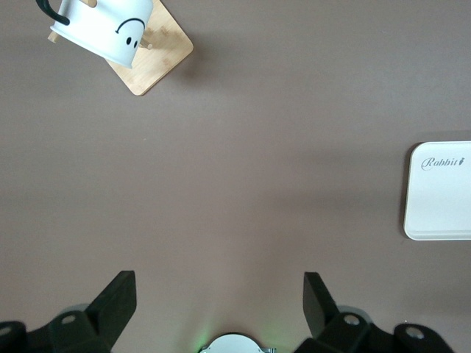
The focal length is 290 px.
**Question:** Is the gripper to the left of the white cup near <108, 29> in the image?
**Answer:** no

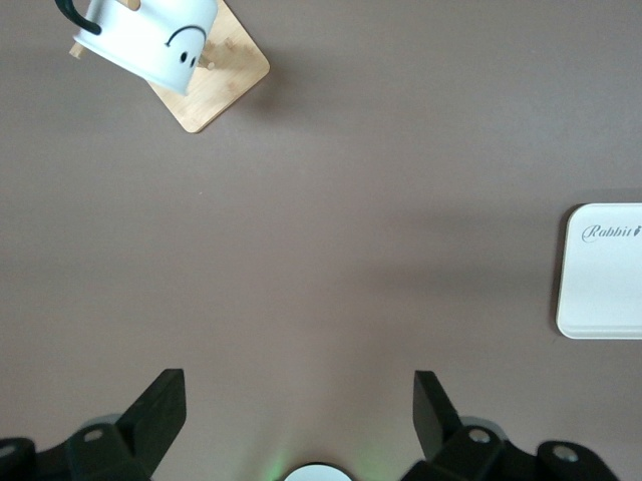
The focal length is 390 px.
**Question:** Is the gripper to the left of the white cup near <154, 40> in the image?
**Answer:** no

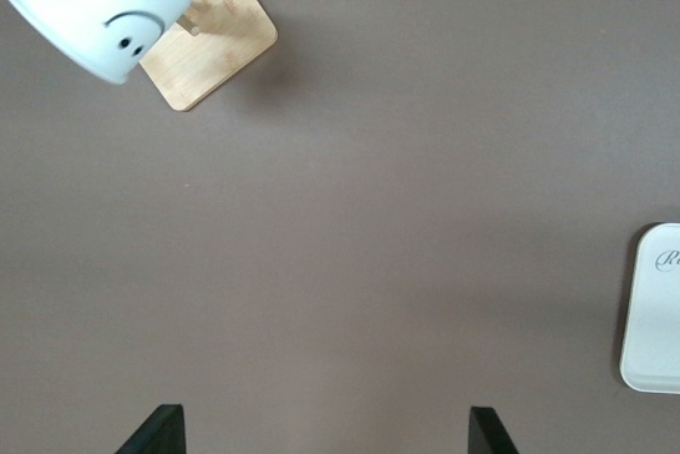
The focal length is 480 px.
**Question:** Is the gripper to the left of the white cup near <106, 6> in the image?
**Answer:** no

